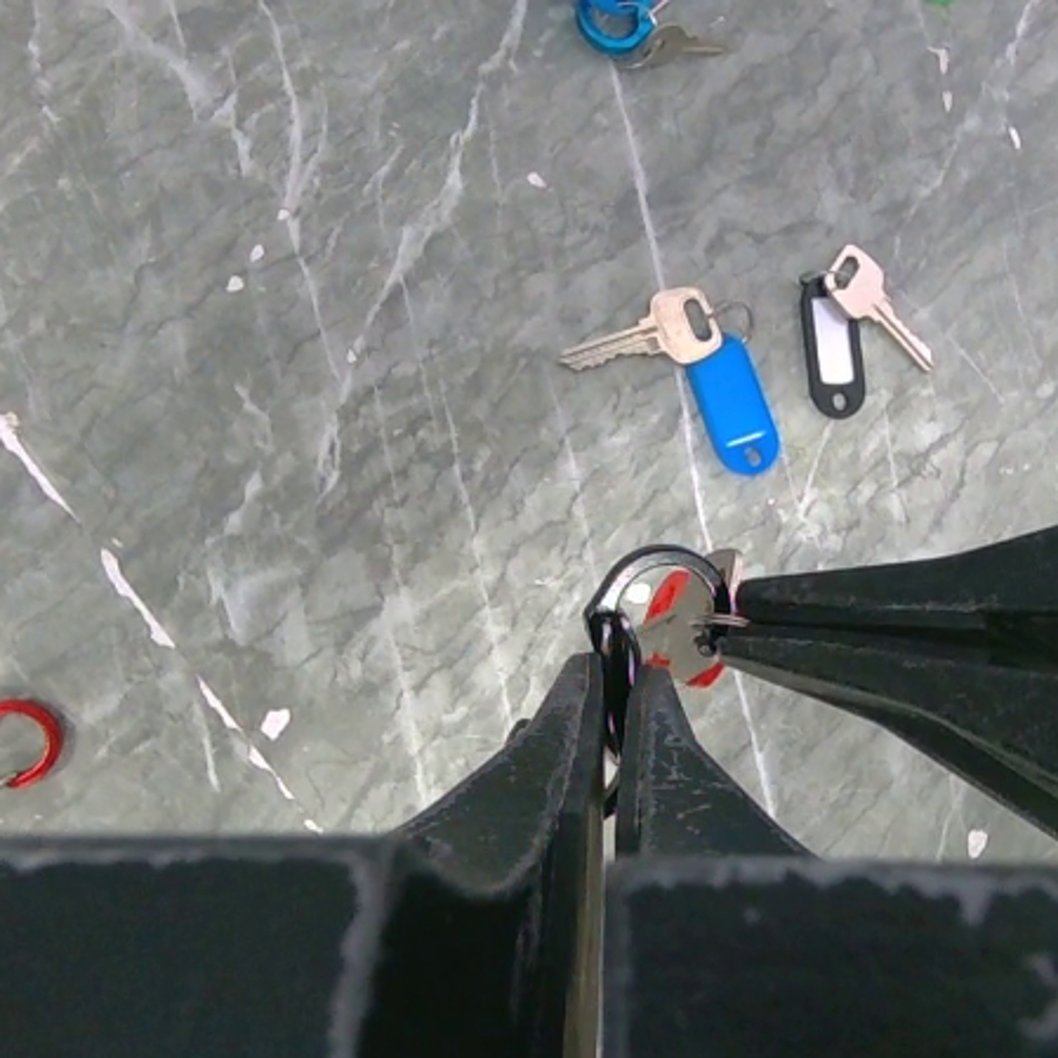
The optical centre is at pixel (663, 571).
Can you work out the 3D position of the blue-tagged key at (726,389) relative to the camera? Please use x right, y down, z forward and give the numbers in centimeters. (2.0, -5.9, 29.8)
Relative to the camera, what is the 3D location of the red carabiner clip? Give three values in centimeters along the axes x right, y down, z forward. (-16.0, 5.1, 23.2)
